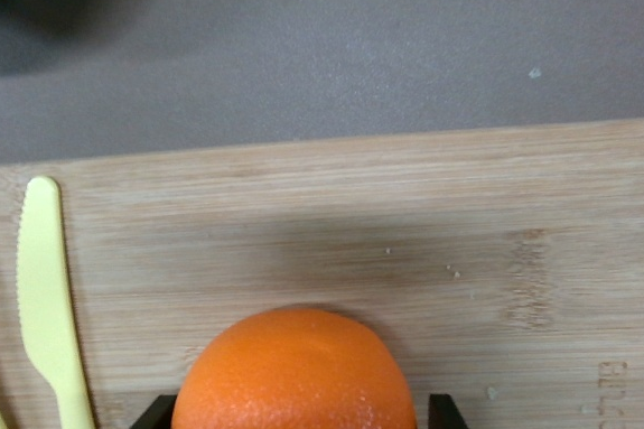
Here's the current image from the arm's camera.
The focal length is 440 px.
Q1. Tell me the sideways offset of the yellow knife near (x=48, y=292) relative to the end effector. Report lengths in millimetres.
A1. Left: 97 mm.

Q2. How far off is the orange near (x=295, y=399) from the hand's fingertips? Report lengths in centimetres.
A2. 5.3 cm.

